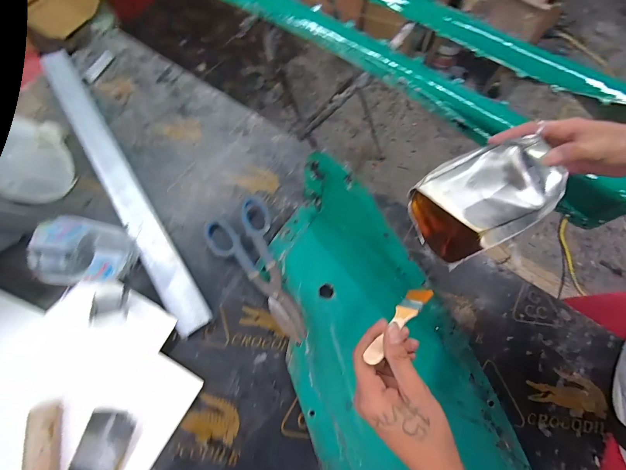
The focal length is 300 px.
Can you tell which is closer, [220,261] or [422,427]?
[422,427]

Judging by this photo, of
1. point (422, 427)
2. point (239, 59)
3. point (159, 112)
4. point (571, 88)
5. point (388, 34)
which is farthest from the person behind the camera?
point (239, 59)

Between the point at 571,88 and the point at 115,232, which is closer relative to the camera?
the point at 115,232

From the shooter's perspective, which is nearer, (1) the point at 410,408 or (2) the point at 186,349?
(1) the point at 410,408

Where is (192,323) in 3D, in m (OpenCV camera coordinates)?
(-0.178, 0.130, 0.445)

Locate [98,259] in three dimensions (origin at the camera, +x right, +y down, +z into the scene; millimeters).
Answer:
(-293, 33, 412)

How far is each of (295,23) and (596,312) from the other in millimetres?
1025

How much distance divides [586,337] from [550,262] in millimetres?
1215

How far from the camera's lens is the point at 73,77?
647 millimetres

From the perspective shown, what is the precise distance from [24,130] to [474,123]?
38.17 inches

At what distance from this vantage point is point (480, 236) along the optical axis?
45.1 centimetres

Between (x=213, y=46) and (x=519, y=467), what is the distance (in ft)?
8.240

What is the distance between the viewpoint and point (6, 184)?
52.1 cm

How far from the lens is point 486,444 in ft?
1.323

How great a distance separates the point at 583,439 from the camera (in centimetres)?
41.7

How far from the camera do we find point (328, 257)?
508 millimetres

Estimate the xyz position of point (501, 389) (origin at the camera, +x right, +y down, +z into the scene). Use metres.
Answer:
(0.274, 0.224, 0.437)

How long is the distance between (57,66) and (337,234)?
712mm

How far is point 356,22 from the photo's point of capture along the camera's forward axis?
1007 mm

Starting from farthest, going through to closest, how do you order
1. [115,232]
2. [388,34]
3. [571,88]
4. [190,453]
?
[388,34], [571,88], [115,232], [190,453]

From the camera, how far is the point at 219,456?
396 millimetres

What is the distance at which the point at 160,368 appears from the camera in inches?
16.85

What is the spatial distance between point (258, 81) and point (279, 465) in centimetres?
195.8
